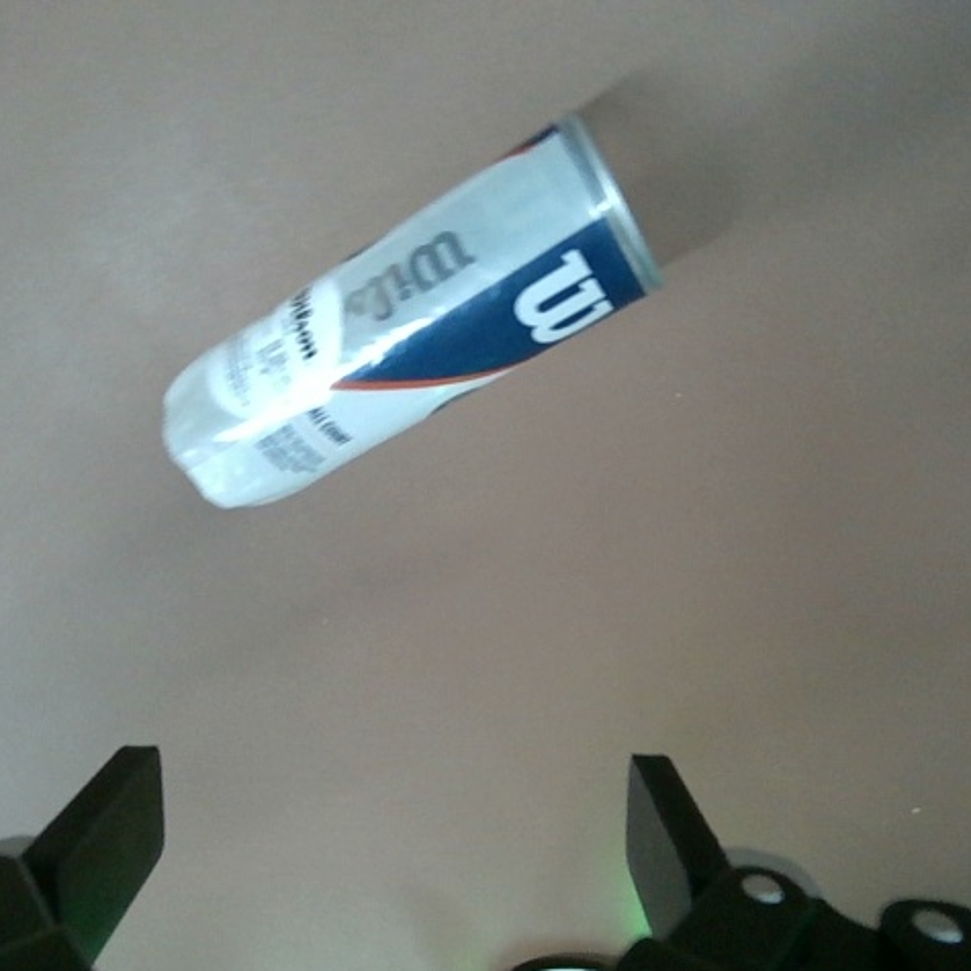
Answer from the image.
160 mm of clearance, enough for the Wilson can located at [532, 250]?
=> yes
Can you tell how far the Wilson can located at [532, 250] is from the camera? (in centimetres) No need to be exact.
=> Approximately 28 cm.
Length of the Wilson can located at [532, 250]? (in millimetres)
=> 210 mm.
